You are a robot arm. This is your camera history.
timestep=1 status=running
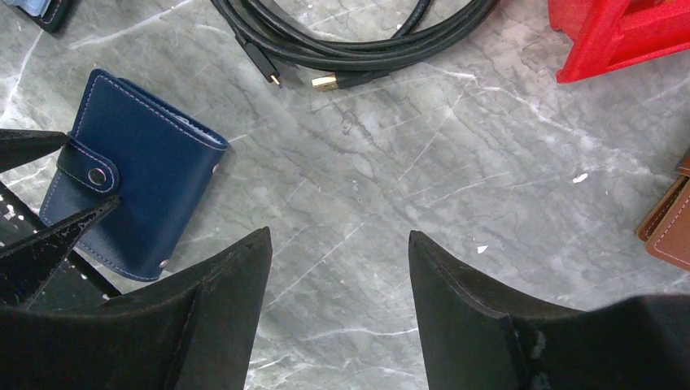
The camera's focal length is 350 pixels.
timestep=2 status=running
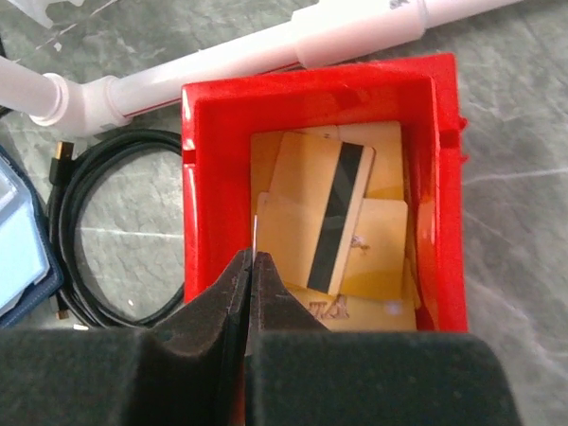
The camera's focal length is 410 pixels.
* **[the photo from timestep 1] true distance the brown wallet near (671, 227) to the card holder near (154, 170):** 28 cm
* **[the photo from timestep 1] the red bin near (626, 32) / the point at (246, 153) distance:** 19 cm
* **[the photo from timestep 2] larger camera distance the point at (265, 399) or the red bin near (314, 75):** the red bin near (314, 75)
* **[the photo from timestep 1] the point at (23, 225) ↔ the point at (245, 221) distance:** 15 cm
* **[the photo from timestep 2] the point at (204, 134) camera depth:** 19 cm
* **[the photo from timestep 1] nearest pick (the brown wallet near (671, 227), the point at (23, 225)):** the brown wallet near (671, 227)
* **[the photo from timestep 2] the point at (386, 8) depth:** 21 cm
